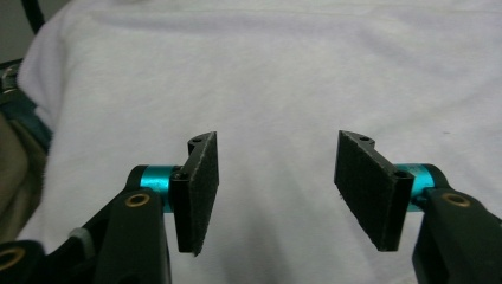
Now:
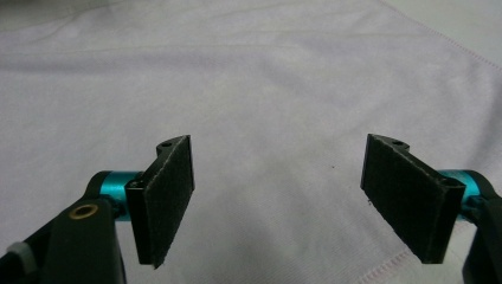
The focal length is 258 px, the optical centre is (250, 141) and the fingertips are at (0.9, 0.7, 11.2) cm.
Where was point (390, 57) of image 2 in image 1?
[498, 34]
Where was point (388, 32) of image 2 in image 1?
[494, 10]
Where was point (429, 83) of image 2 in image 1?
out of view
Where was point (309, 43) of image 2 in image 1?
[407, 17]
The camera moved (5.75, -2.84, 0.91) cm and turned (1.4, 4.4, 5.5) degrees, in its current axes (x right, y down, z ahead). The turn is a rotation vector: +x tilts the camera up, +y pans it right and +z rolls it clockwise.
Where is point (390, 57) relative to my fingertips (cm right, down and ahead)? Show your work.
In image 1: (498, 34)
Lens distortion: small
With the camera's turn undone = (498, 34) rotated by (-1.4, -4.4, -5.5) degrees = (450, 27)
Parallax in x = 450 - 390 = 60 px
Pixels from centre = 450 - 250 = 200 px
Depth = (focal length * move right - pixels from centre * move ahead) / parallax = (258 * 5.75 - 200 * 0.91) / 60 = (1483.5 - 182) / 60 = 1301.5 / 60 = 21.7 cm
Right of the camera = (x - centre x) * depth / focal length = (390 - 250) * 21.7 / 258 = 11.8 cm
Down from the camera = (y - centre y) * depth / focal length = (57 - 141) * 21.7 / 258 = -7.1 cm
From the fingertips = (right, down, depth) - fingertips = (11.8, -7.1, 21.7) - (0.9, 0.7, 11.2) = (10.9, -7.8, 10.5) cm
Between the fingers? no
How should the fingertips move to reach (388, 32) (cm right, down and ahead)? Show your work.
In image 1: (494, 10)
Lens distortion: small
With the camera's turn undone = (494, 10) rotated by (-1.4, -4.4, -5.5) degrees = (444, 6)
Parallax in x = 444 - 388 = 56 px
Pixels from centre = 444 - 250 = 194 px
Depth = (focal length * move right - pixels from centre * move ahead) / parallax = (258 * 5.75 - 194 * 0.91) / 56 = (1483.5 - 176.54) / 56 = 1306.96 / 56 = 23.3 cm
Right of the camera: about 12.7 cm
Down from the camera: about -9.9 cm
From the fingertips = (right, down, depth) - fingertips = (12.7, -9.9, 23.3) - (0.9, 0.7, 11.2) = (11.8, -10.6, 12.1) cm
Between the fingers? no
